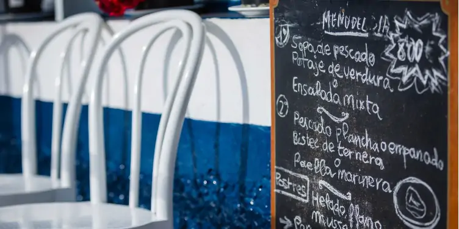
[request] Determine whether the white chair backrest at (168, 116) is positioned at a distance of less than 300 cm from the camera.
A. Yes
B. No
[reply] A
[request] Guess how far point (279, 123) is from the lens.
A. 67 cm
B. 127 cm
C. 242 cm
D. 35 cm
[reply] C
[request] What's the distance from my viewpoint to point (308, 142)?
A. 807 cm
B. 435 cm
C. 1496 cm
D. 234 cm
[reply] D
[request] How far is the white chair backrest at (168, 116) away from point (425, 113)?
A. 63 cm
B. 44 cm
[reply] A
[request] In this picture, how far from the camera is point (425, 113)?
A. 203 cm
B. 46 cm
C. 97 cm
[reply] A
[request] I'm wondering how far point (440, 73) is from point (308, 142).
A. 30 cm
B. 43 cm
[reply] B
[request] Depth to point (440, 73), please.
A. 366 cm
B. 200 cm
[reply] B
